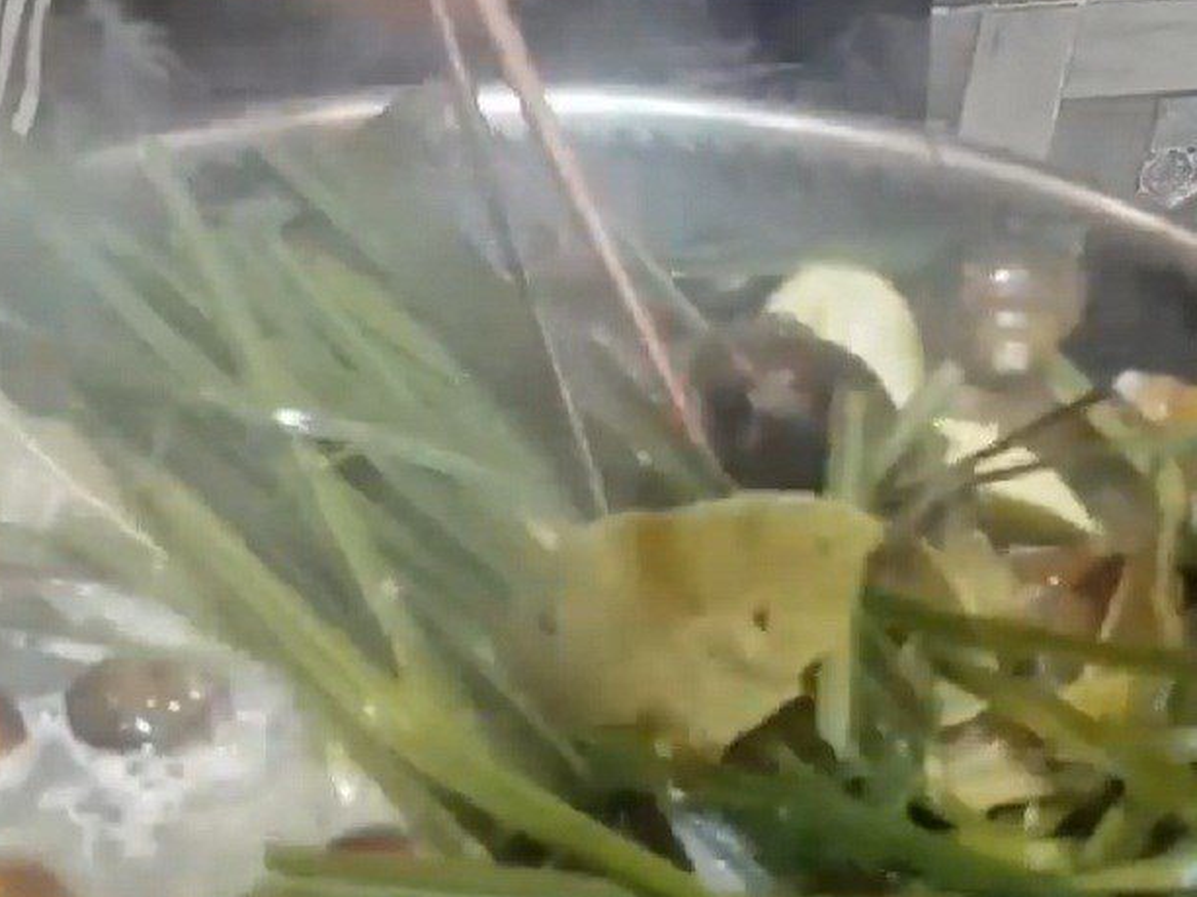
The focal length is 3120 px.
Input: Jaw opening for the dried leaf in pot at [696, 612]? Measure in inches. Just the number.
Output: 2.0
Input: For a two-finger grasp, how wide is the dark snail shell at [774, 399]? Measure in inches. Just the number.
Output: 1.8
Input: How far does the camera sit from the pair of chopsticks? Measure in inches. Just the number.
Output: 30.8
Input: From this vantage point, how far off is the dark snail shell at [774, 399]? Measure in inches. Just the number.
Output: 30.8
